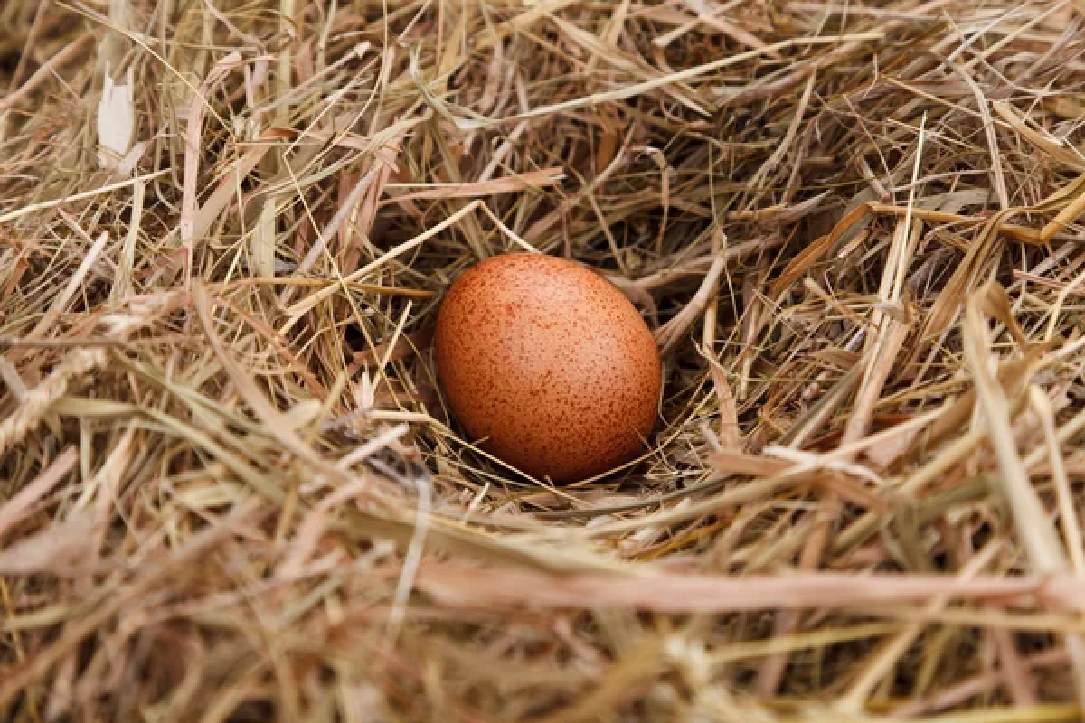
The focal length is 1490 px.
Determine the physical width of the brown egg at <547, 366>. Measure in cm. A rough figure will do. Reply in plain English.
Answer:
5 centimetres
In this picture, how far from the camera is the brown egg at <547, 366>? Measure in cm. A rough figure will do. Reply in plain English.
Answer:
Somewhere near 32 centimetres.
